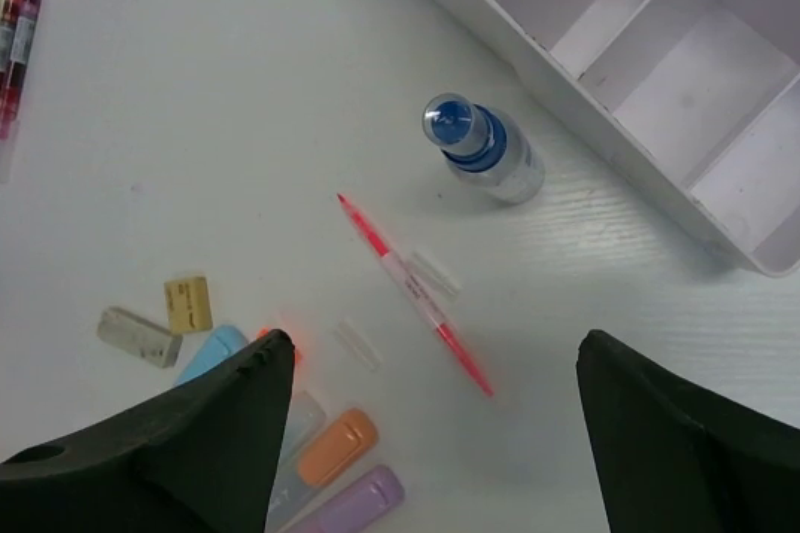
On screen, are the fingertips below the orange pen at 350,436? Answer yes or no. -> No.
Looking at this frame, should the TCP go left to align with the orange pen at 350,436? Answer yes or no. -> yes
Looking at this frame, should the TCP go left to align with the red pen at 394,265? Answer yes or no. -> yes
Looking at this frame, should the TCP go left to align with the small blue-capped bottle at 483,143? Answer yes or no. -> no
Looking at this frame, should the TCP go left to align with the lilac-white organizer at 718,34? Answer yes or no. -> no
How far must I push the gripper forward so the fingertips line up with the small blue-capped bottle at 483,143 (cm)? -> 7.1 centimeters forward.
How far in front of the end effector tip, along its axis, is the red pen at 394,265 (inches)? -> About 4.8 inches along the axis.
